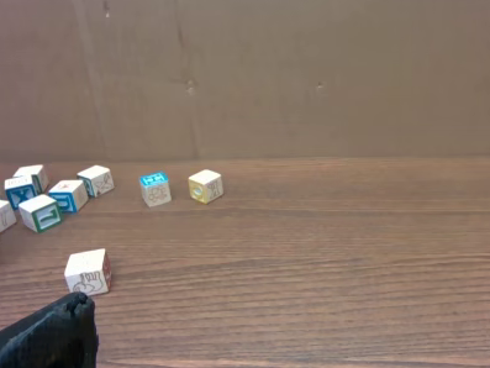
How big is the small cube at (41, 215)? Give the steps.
Actual span ≈ 3.9 cm
Edges: (34, 197), (46, 228)
Span in pixels = √((46 - 34)² + (228 - 197)²) = 33 px
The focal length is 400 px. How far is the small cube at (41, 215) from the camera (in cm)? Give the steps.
Distance = focal length · actual span / span in pixels = 400 · 3.9 / 33 = 47.3 cm
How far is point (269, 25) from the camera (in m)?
0.558
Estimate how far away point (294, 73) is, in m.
0.586
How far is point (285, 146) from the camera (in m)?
0.635
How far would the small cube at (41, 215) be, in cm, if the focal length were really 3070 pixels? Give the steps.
Distance = focal length · actual span / span in pixels = 3070 · 3.9 / 33 = 362.8 cm
